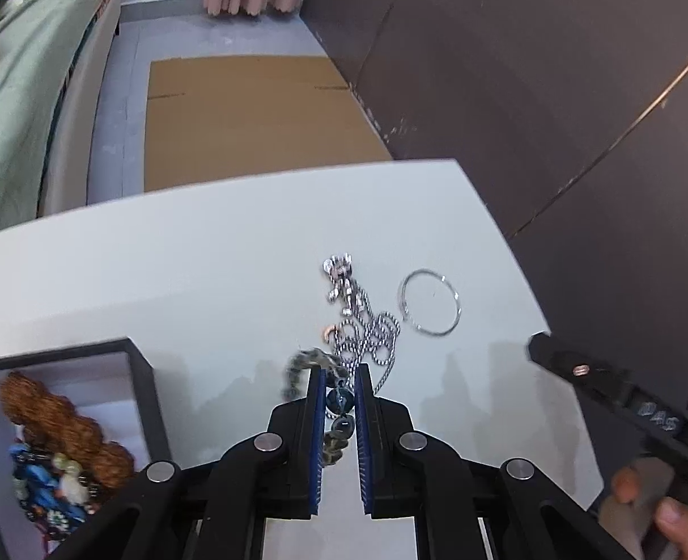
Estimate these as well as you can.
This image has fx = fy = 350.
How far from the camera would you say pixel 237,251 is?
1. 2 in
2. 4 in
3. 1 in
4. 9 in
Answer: 4. 9 in
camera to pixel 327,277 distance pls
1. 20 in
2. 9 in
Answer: 2. 9 in
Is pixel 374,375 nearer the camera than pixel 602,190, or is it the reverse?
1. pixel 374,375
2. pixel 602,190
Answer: 1. pixel 374,375
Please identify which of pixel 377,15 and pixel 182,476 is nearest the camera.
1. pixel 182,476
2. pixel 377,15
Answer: 1. pixel 182,476
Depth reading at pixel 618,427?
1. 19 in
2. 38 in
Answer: 1. 19 in
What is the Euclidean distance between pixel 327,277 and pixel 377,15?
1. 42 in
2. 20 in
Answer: 1. 42 in
